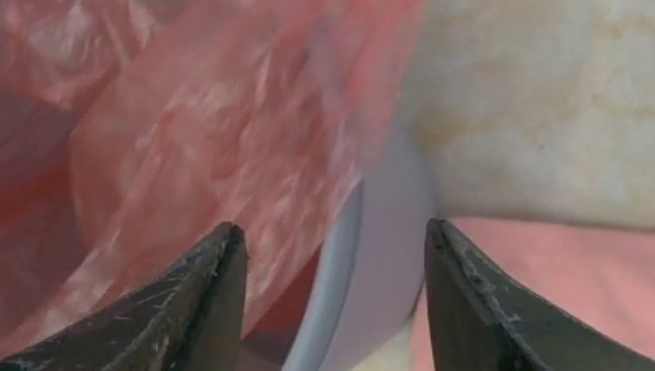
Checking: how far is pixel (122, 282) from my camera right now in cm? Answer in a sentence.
The range from the camera to pixel (122, 282) is 24.0 cm.
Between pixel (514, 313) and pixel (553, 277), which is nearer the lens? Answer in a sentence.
Comparing pixel (553, 277) with pixel (514, 313), the nearer to the camera is pixel (514, 313).
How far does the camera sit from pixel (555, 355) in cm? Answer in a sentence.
The image puts pixel (555, 355) at a depth of 8.0 cm.
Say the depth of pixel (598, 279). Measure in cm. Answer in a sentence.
Pixel (598, 279) has a depth from the camera of 41.2 cm.
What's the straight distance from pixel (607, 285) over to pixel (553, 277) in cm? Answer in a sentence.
The real-world distance between pixel (607, 285) and pixel (553, 277) is approximately 3.1 cm.
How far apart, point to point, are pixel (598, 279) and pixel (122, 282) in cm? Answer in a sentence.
The estimated distance from pixel (122, 282) to pixel (598, 279) is 28.6 cm.
